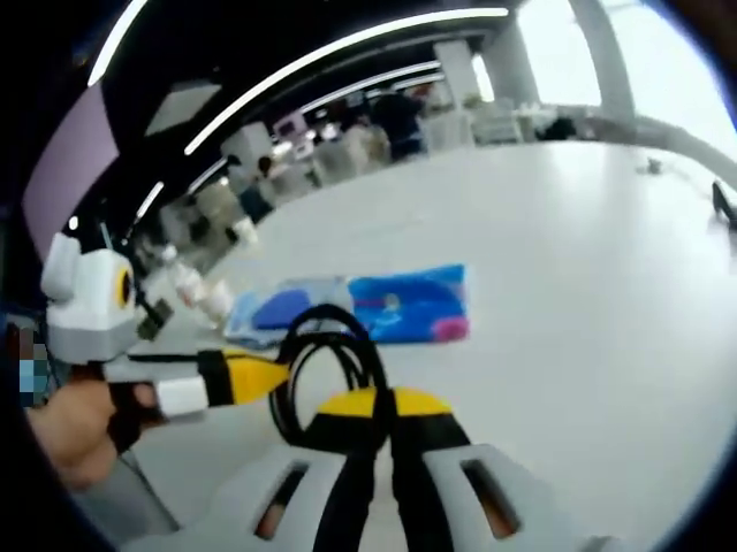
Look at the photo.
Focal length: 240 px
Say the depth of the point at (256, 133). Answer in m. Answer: 3.404 metres.
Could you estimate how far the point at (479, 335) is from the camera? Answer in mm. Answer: 214 millimetres.
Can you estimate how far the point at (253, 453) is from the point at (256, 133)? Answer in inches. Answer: 187.9 inches.
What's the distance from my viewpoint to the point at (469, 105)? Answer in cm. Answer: 251.3 centimetres.
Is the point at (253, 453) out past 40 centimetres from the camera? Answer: No.
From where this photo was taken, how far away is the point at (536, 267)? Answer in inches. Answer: 9.9 inches.
